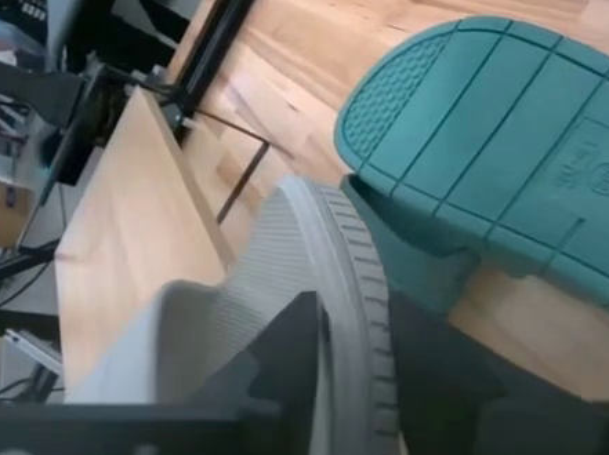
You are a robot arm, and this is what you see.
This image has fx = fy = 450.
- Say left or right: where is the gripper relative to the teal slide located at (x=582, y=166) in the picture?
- left
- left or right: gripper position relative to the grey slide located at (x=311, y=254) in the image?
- right
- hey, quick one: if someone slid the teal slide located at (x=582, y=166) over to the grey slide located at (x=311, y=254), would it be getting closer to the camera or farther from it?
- closer
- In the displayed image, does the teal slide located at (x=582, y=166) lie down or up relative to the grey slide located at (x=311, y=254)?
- up
